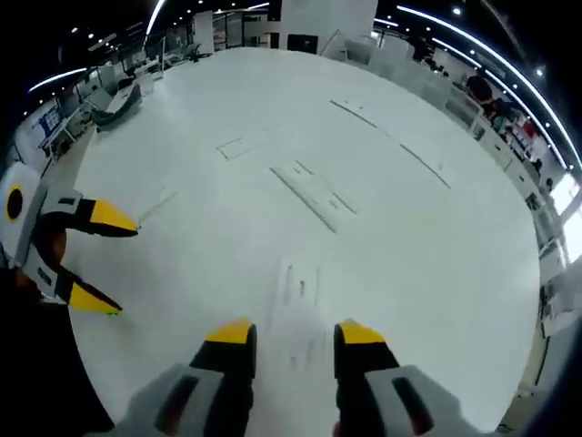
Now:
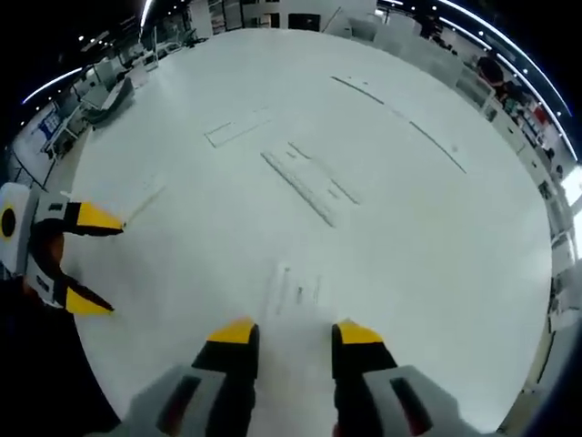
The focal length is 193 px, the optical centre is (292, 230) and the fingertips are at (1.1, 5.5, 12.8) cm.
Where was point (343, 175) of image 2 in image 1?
[343, 189]
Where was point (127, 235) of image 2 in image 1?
[137, 237]
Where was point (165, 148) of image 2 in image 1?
[176, 157]
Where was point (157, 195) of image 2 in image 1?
[168, 200]
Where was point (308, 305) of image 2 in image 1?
[309, 306]
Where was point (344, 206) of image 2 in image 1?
[344, 215]
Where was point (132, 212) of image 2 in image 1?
[140, 215]
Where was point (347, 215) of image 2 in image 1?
[347, 223]
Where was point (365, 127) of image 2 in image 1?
[360, 148]
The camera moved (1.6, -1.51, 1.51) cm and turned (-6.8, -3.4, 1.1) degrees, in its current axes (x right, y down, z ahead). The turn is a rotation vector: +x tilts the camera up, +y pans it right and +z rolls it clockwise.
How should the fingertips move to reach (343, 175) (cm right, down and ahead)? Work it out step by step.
In image 1: (343, 189)
Lens distortion: too large to triangulate
Depth by eye ≈ 16.9 cm
Right of the camera ≈ 4.7 cm
Down from the camera ≈ -5.2 cm
From the fingertips = (right, down, depth) - fingertips = (4.7, -5.2, 16.9) - (1.1, 5.5, 12.8) = (3.6, -10.7, 4.1) cm
Would closing now pinch that exact spot? no
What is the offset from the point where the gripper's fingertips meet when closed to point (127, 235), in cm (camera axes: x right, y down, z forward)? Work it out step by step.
In image 1: (137, 237)
Lens distortion: too large to triangulate
Depth by eye ≈ 14.6 cm
Right of the camera ≈ -17.1 cm
Down from the camera ≈ 0.5 cm
From the fingertips = (right, down, depth) - fingertips = (-17.1, 0.5, 14.6) - (1.1, 5.5, 12.8) = (-18.2, -5.0, 1.8) cm
Would closing now pinch that exact spot? no
